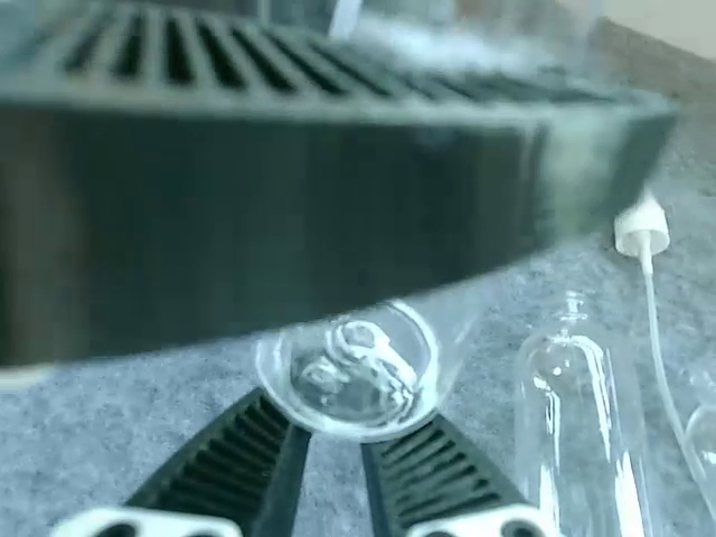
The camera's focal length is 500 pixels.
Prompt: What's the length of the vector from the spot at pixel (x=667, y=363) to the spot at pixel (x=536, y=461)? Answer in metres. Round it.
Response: 0.08 metres

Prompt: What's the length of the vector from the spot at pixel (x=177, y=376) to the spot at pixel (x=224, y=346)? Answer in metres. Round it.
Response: 0.02 metres

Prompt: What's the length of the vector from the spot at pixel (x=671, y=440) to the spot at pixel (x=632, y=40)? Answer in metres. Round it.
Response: 0.31 metres

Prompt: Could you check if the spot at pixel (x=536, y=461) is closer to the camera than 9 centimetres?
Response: No

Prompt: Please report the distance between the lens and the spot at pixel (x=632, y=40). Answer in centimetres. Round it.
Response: 38 centimetres

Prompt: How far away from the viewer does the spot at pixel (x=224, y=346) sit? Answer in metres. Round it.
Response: 0.21 metres

